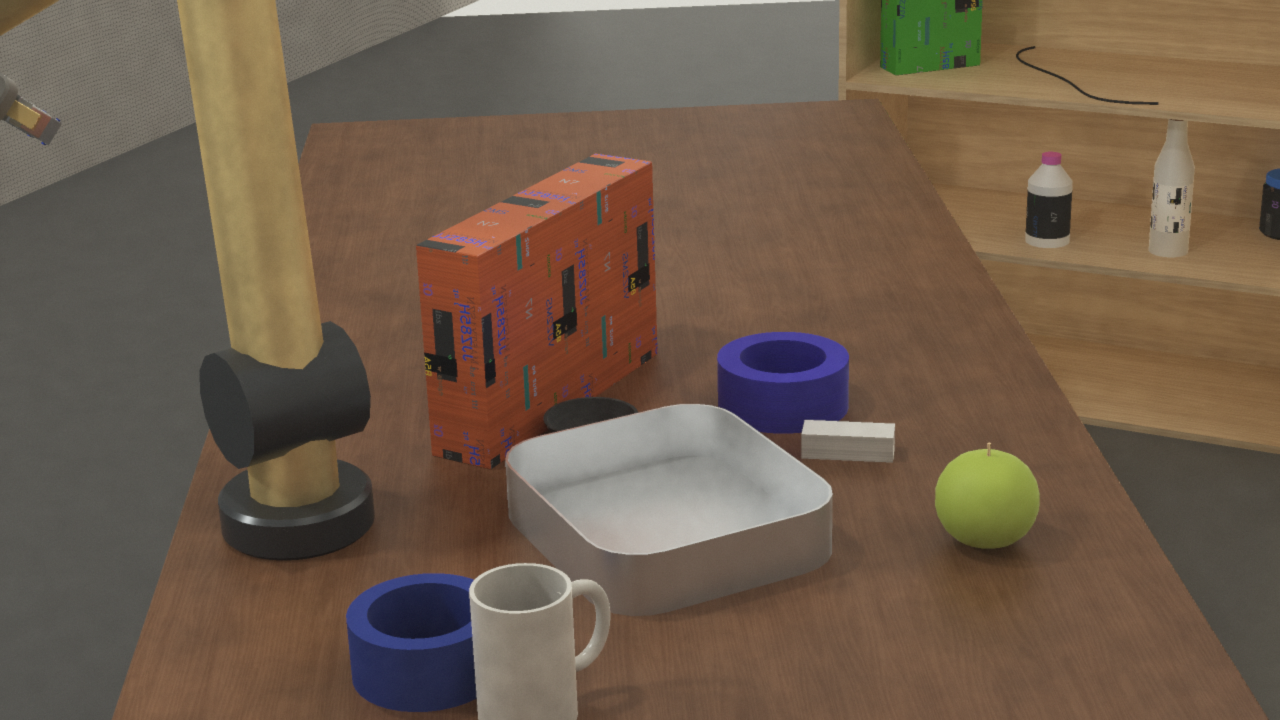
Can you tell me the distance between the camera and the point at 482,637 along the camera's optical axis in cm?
129.3

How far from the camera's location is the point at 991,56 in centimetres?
329.2

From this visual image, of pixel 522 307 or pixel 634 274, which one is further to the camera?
pixel 634 274

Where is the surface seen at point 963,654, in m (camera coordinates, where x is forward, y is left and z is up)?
(1.396, -0.223, -0.203)

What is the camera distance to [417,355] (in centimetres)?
192.6

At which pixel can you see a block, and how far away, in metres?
[848, 441], 1.679 metres

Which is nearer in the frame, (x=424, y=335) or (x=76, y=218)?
(x=424, y=335)

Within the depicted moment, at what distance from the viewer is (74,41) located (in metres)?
4.56

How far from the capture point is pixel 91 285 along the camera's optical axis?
393.4 cm

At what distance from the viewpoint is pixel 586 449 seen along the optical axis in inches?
65.04

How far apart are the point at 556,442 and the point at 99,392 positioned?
199.8cm

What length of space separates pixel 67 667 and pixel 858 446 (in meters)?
1.35

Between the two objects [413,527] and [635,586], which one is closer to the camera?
[635,586]

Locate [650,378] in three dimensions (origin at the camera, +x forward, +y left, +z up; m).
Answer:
(1.858, -0.010, -0.017)

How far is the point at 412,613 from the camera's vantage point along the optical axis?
1420 mm

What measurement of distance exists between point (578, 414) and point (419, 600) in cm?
37.9

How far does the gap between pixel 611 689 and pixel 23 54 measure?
11.295 ft

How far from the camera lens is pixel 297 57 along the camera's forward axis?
534.9 centimetres
